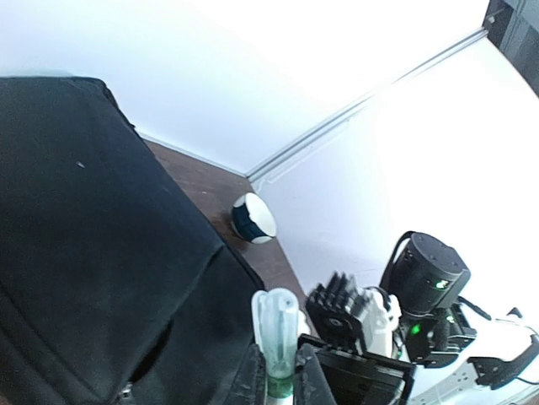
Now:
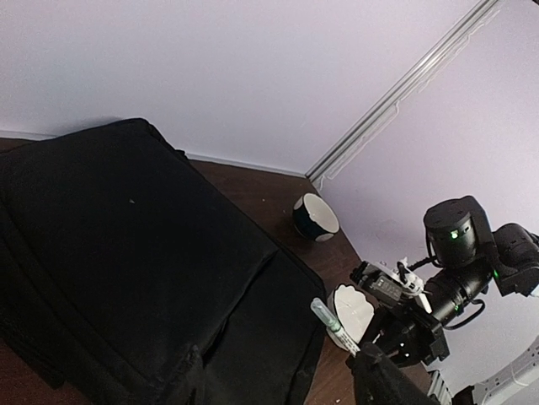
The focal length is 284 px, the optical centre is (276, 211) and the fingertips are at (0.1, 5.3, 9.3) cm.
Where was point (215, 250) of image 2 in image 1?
[165, 236]
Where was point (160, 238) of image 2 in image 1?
[108, 212]
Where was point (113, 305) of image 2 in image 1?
[46, 286]
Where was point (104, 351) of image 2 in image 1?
[33, 343]
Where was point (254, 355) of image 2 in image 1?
[198, 357]
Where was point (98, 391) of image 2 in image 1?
[23, 394]
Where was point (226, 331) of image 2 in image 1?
[172, 328]
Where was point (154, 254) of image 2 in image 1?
[100, 230]
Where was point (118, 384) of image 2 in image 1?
[47, 386]
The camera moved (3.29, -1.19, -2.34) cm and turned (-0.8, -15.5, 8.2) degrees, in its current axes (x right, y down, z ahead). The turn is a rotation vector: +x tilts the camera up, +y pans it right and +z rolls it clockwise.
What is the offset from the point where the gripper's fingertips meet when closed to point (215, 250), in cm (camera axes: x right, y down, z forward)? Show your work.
Match in image 1: (165, 236)
Lens distortion: too large to triangulate
Depth by eye ≈ 28.2 cm
Right of the camera ≈ -6.2 cm
Down from the camera ≈ 4.0 cm
From the fingertips = (right, down, depth) − fingertips = (-6.2, 4.0, 28.2) − (0.1, 5.3, 9.3) = (-6.3, -1.3, 18.9) cm
Would the fingertips close on that exact spot? no
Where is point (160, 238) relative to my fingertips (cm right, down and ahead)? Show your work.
Match in image 1: (108, 212)
Lens distortion: too large to triangulate
Depth by eye ≈ 24.8 cm
Right of the camera ≈ -10.8 cm
Down from the camera ≈ 2.5 cm
From the fingertips = (right, down, depth) − fingertips = (-10.8, 2.5, 24.8) − (0.1, 5.3, 9.3) = (-10.9, -2.8, 15.5) cm
Would the fingertips close on that exact spot? no
